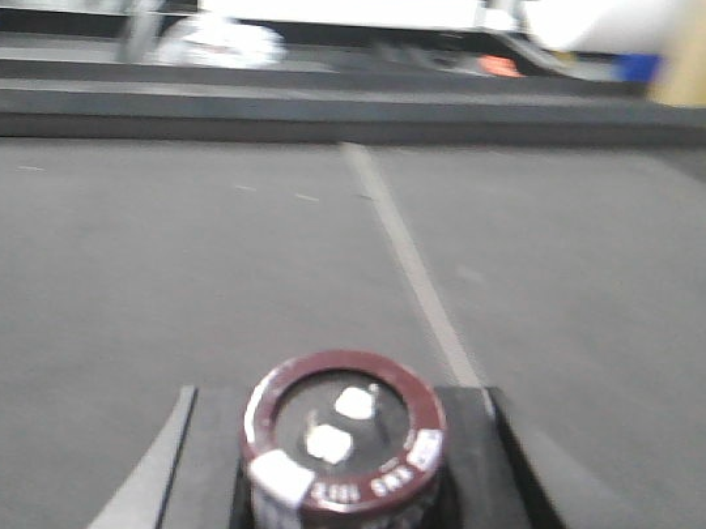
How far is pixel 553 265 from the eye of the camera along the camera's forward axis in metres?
0.817

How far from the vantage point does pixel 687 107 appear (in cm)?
121.5

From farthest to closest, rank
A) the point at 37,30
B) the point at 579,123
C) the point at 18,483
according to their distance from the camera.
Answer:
1. the point at 37,30
2. the point at 579,123
3. the point at 18,483

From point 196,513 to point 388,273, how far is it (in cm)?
68.6

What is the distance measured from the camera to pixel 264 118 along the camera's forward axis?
105.0cm

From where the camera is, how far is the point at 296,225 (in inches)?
33.10

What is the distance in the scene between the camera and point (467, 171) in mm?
1033

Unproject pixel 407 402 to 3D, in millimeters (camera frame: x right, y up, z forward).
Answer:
(8, -22, 101)

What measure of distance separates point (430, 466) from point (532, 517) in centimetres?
1.5

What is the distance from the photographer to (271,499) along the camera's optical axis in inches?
3.49

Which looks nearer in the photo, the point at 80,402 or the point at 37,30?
the point at 80,402

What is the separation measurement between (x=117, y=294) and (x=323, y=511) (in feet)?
2.119

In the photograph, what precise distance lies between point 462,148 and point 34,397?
793mm

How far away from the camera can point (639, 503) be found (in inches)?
20.77

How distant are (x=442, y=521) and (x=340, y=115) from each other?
40.48 inches

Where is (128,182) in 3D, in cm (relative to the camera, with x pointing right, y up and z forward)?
(-31.1, 11.5, 89.2)

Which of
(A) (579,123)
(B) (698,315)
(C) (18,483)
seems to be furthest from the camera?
(A) (579,123)

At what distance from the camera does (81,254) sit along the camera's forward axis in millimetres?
738

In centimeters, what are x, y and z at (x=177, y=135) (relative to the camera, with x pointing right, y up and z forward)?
(-27.3, 20.2, 99.9)

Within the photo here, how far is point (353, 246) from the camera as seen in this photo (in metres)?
0.812

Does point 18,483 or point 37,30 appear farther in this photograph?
point 37,30

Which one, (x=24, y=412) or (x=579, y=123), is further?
(x=579, y=123)

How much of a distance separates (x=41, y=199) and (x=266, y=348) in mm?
405
